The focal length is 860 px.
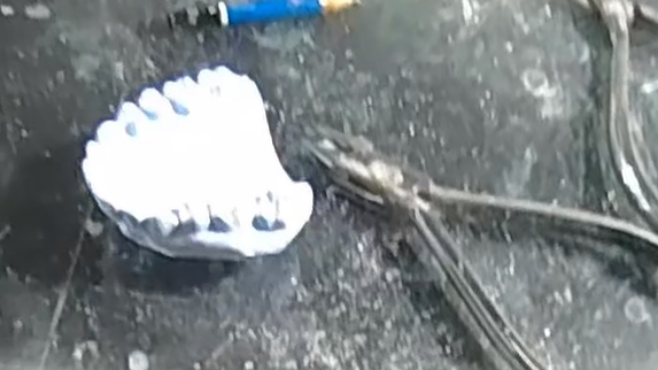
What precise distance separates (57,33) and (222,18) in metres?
0.057

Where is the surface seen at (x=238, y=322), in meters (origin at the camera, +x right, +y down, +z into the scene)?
(-0.025, 0.038, 0.238)

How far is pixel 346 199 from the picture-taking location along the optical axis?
0.265 m

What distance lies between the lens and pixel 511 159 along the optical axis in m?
0.283

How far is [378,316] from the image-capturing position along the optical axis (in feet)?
0.809

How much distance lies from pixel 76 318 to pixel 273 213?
0.062 metres

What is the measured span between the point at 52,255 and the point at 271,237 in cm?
6.5

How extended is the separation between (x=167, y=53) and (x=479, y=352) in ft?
0.472

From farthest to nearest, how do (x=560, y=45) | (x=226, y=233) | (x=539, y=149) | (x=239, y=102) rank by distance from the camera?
(x=560, y=45)
(x=539, y=149)
(x=239, y=102)
(x=226, y=233)

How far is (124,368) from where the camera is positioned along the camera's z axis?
0.748 feet

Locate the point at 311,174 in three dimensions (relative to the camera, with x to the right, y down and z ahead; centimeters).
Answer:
(-0.5, -0.3, 27.0)

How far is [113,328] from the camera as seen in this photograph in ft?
0.761

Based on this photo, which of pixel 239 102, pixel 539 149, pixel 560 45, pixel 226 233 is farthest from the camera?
pixel 560 45

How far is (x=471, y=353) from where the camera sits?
0.791 feet

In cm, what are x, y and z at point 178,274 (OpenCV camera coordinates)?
(-4.3, 2.5, 24.3)

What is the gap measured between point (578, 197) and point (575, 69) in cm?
5.7

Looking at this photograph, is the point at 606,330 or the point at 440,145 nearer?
the point at 606,330

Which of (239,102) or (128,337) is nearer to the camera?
(128,337)

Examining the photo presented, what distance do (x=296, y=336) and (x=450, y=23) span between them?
13.8cm

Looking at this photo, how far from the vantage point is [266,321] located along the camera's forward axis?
24.1 cm

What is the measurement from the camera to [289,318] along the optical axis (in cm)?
24.2

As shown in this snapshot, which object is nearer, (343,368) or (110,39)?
(343,368)

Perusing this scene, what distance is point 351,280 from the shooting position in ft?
0.826
